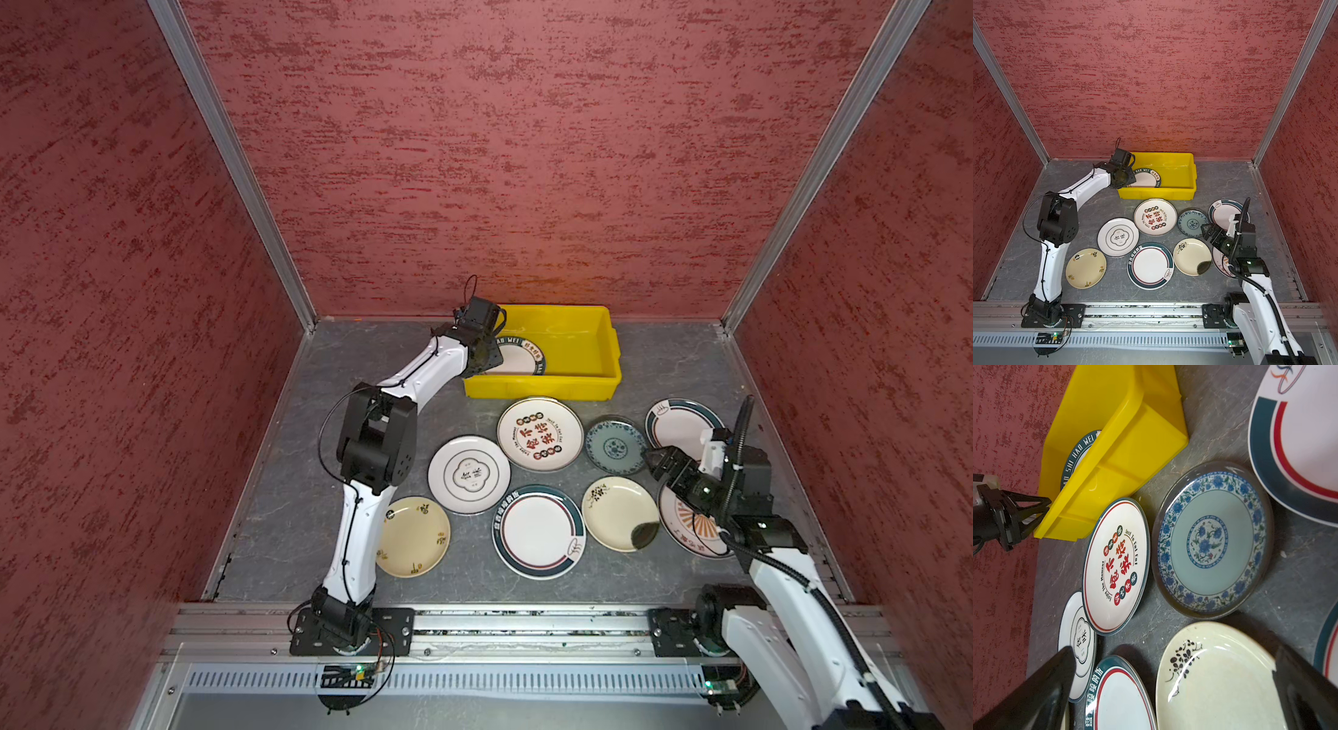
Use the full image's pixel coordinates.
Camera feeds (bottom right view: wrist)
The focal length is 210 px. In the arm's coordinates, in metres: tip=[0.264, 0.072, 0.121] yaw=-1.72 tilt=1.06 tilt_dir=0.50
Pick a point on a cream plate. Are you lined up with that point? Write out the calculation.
Cream plate: pixel (1215, 680)
Going straight down, the gripper lands at: (1258, 639)
Error right in the image ≈ -0.051 m
Error up in the image ≈ -0.037 m
Image right, in the arm's axes = (cos(yaw), sin(yaw)) = (cos(-1.72), sin(-1.72)) = (-0.149, -0.989)
Image up, in the arm's axes = (-sin(yaw), cos(yaw)) = (0.989, -0.149)
Move = error right × image right + error up × image up = -0.051 × (-0.149, -0.989) + (-0.037) × (0.989, -0.149) = (-0.029, 0.056) m
Target = tip + move = (0.264, 0.072) + (-0.029, 0.056) = (0.235, 0.128) m
Length of the move = √((-0.029)² + 0.056²) = 0.063 m
Lined up (within 0.02 m)? 0.063 ≥ 0.02, so no
